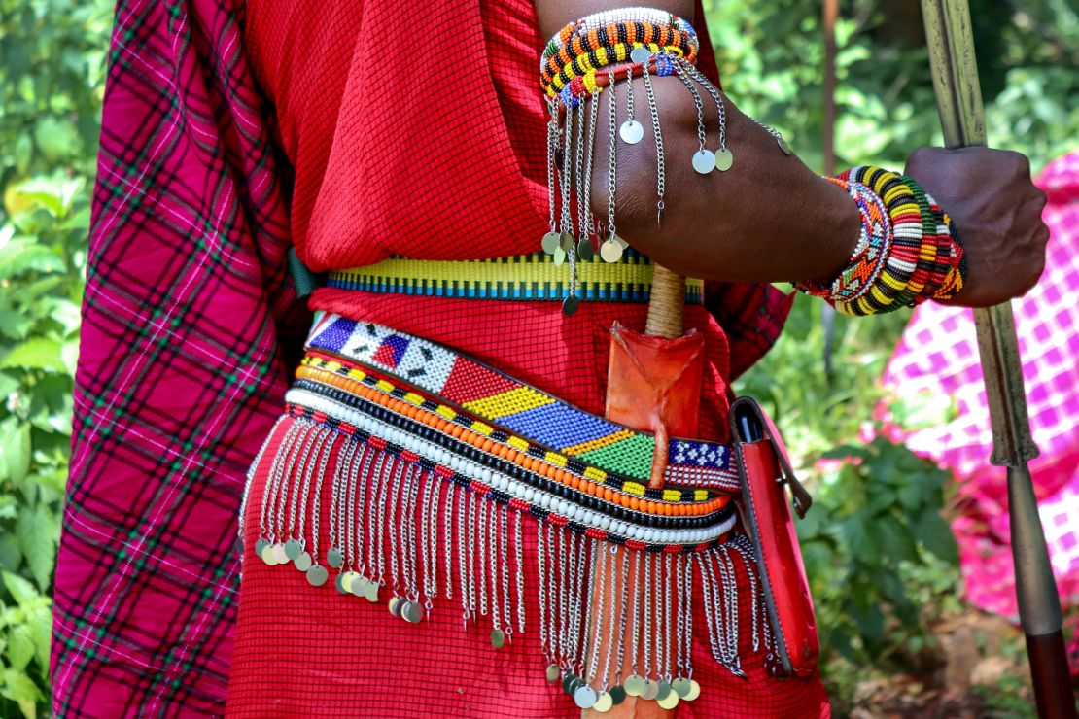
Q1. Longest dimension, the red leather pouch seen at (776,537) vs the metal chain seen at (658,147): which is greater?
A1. the red leather pouch

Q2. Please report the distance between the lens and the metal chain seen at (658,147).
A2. around 1045 mm

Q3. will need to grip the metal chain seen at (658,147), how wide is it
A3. around 4 mm

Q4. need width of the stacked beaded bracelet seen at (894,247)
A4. around 89 mm

